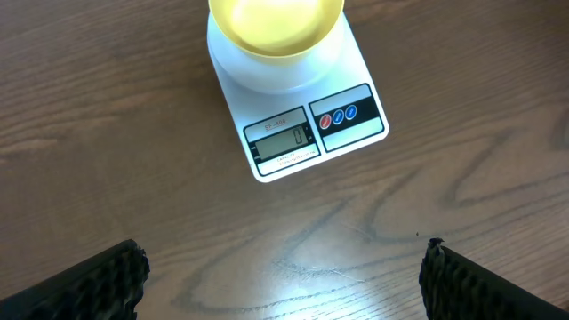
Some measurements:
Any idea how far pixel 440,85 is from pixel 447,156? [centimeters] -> 8.2
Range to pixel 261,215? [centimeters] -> 31.4
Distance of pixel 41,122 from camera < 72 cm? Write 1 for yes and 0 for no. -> 1
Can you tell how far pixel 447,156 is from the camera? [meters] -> 0.319
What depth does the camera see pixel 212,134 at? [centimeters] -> 32.4
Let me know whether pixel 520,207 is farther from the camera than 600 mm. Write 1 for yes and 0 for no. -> 0
